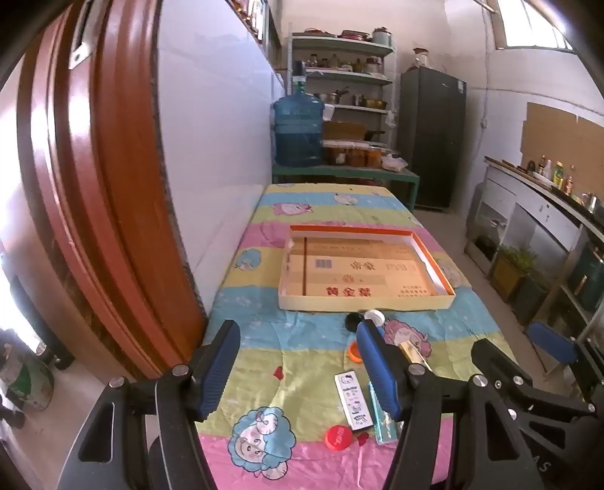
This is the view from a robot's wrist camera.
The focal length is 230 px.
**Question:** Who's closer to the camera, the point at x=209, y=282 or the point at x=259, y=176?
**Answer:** The point at x=209, y=282 is nearer.

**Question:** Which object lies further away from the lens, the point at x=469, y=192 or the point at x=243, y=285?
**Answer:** the point at x=469, y=192

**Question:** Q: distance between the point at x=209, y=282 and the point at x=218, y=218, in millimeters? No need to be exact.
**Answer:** My estimate is 120 millimeters.

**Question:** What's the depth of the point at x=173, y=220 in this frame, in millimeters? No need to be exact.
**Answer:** Looks like 243 millimeters.

